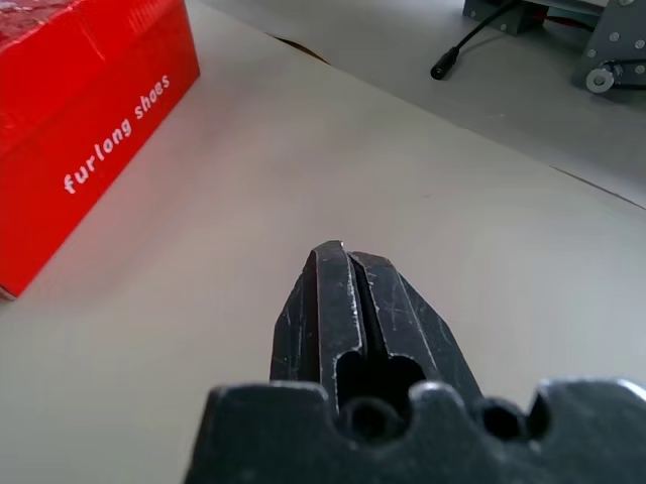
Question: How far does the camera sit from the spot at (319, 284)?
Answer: Measured from the camera, the spot at (319, 284) is 7.5cm away.

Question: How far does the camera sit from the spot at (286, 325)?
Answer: Measured from the camera, the spot at (286, 325) is 7.3cm away.

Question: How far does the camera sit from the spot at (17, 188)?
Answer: Measured from the camera, the spot at (17, 188) is 17.1cm away.

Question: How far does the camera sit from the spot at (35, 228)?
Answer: Measured from the camera, the spot at (35, 228) is 18.4cm away.

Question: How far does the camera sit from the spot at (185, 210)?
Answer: Measured from the camera, the spot at (185, 210) is 21.4cm away.

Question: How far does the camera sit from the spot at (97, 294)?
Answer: Measured from the camera, the spot at (97, 294) is 18.0cm away.

